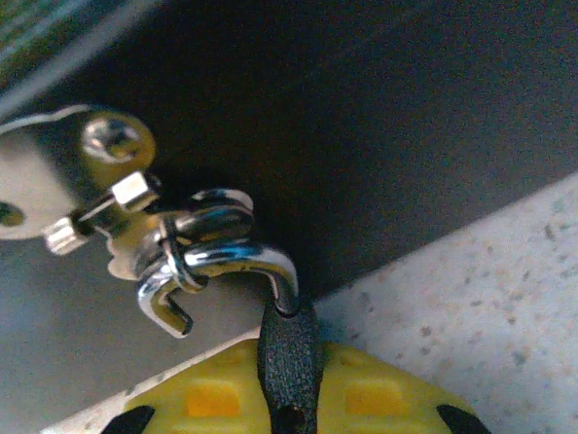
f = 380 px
how far away is the padlock at pixel column 287, row 346 from the camera in this shot
A) 11.2 centimeters B) 7.8 centimeters C) 5.5 centimeters
B
What is the distance between the camera and the spot at column 528, row 121?
A) 14.2 centimeters B) 2.0 centimeters C) 3.9 centimeters D) 7.4 centimeters
D
How far away does the spot at column 477, row 257 sit from the point where this was shot?
A) 6.5 centimeters B) 4.6 centimeters C) 9.4 centimeters
C
